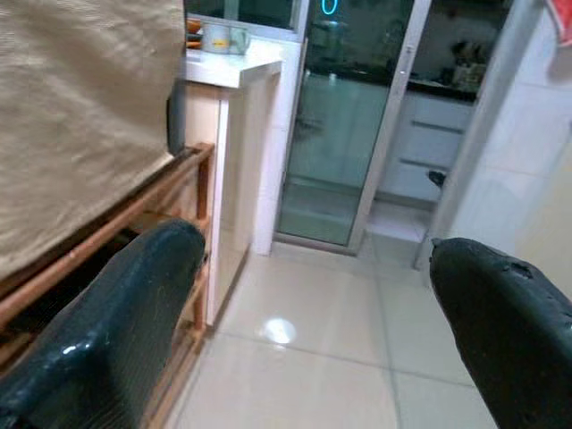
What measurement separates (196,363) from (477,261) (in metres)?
1.022

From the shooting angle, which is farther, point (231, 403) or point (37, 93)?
point (231, 403)

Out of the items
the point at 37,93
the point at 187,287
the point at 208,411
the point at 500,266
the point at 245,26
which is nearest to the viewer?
the point at 500,266

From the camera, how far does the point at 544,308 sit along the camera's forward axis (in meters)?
0.065

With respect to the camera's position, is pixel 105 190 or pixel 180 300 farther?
pixel 105 190

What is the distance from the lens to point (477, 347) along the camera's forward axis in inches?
3.28

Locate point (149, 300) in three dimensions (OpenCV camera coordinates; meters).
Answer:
(-0.027, 0.018, 0.070)

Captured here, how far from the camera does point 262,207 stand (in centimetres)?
135.4

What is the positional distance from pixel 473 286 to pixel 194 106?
76.8cm

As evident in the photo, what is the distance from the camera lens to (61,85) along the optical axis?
340mm

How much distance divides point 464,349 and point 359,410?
966mm

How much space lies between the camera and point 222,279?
1023 millimetres

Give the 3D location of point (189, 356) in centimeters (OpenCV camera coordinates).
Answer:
(-25.8, 39.0, 95.7)

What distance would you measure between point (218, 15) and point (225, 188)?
73.4 centimetres

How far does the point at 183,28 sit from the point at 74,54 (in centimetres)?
21.7

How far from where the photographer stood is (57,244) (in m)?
0.382

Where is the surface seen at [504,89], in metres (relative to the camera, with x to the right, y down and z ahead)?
(0.698, -0.381, 1.155)

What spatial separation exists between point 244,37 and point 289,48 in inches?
6.00

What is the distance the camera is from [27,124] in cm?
31.4

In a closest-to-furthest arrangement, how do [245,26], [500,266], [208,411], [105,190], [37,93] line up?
[500,266] → [37,93] → [105,190] → [208,411] → [245,26]

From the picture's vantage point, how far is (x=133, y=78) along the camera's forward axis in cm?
44.7

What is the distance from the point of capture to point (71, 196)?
384 millimetres

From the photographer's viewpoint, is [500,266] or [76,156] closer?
[500,266]
